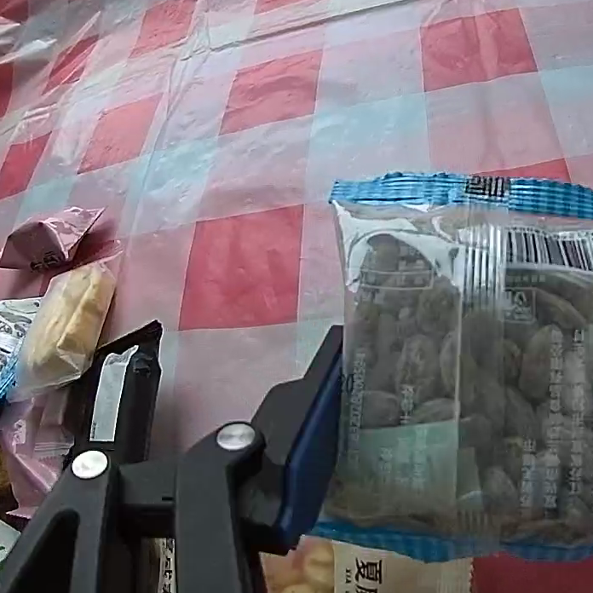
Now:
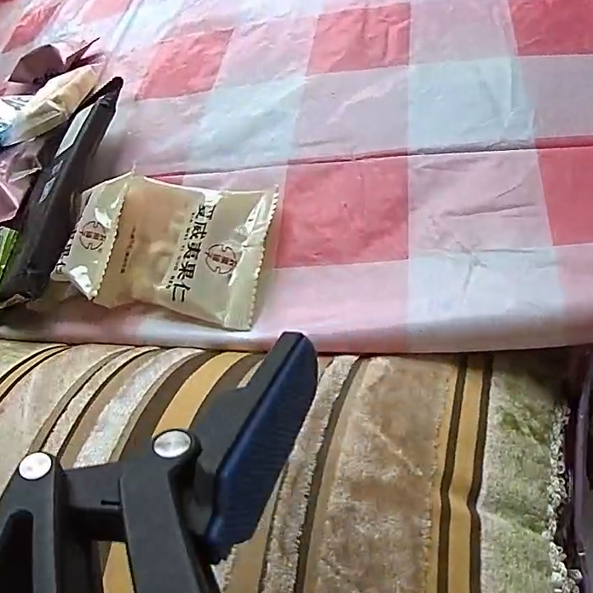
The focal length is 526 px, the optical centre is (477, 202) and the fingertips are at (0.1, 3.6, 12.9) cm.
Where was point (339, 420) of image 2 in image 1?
out of view
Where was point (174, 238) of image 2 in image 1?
[323, 592]
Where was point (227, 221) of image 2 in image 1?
[404, 580]
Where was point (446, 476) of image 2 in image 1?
out of view
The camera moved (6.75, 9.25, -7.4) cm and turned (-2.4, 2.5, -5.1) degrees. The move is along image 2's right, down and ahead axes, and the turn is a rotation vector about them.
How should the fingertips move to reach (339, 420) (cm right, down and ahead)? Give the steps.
In image 1: out of view, so can't triangulate
Estimated depth ≈ 14.1 cm
Right of the camera ≈ -4.0 cm
Down from the camera ≈ 6.4 cm
From the fingertips = (right, down, depth) − fingertips = (-4.0, 6.4, 14.1) − (0.1, 3.6, 12.9) = (-4.1, 2.8, 1.2) cm
Would closing now pinch that exact spot? no
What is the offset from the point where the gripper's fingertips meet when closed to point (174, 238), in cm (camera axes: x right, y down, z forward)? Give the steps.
In image 1: (323, 592)
Lens distortion: too large to triangulate
Estimated depth ≈ 19.3 cm
Right of the camera ≈ -12.7 cm
Down from the camera ≈ 1.5 cm
From the fingertips = (right, down, depth) − fingertips = (-12.7, 1.5, 19.3) − (0.1, 3.6, 12.9) = (-12.8, -2.1, 6.4) cm
Would closing now pinch that exact spot? no
